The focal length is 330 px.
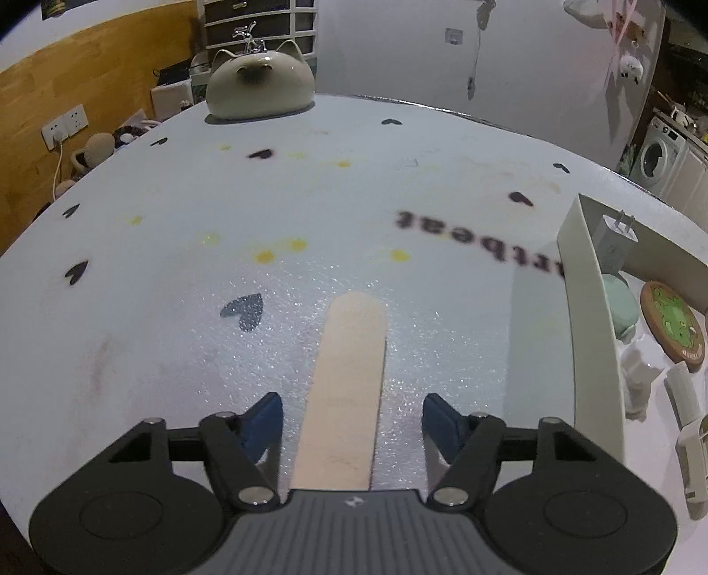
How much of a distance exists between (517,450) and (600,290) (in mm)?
133

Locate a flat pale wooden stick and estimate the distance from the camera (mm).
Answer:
(347, 389), 157 mm

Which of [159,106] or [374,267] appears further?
[159,106]

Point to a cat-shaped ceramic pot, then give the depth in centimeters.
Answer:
[260,86], 37.3 centimeters

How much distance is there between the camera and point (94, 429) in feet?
0.47

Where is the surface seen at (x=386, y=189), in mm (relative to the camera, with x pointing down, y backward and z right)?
(-125, -288, 31)

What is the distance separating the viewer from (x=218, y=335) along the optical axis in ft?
0.62

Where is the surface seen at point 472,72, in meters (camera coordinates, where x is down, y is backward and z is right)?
(-0.804, -0.779, 0.382)

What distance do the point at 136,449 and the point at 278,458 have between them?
0.08m

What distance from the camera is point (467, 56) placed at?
0.74 metres

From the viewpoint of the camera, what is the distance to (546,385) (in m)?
0.17

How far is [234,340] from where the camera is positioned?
0.19 m

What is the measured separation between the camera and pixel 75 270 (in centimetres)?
22.3

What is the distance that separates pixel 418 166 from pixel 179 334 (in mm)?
282

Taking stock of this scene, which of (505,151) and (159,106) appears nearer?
(505,151)

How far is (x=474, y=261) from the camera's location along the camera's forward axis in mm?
234

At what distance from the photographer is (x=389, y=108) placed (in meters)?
0.45

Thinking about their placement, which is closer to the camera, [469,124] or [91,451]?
[91,451]

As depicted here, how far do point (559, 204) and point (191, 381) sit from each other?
1.265 ft
